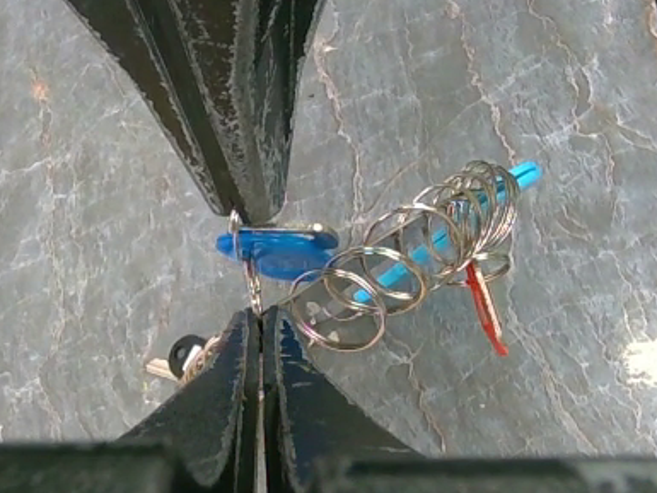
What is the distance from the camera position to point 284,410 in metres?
0.09

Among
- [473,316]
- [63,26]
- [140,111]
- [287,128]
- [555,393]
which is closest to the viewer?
[287,128]

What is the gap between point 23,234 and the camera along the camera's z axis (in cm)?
40.3

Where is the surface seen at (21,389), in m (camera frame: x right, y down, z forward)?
(-0.171, 0.080, 0.360)

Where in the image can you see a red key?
[485,309]

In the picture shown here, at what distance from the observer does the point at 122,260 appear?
0.36 metres

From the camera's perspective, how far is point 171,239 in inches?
13.94

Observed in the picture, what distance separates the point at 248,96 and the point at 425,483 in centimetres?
7.6

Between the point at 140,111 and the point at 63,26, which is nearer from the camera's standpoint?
the point at 140,111

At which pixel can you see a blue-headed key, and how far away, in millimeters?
[275, 243], 138 millimeters

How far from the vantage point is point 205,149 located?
0.363 feet

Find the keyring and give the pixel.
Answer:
(400, 258)

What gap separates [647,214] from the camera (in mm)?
266

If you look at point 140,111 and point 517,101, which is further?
point 140,111

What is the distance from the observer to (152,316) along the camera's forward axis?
0.34m

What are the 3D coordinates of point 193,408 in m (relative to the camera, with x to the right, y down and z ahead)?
(-0.019, 0.022, 0.091)

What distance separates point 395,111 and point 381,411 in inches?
5.59

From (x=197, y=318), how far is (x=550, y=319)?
6.46 inches

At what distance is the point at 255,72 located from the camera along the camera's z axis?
101 mm

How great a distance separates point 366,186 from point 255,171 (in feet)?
0.68
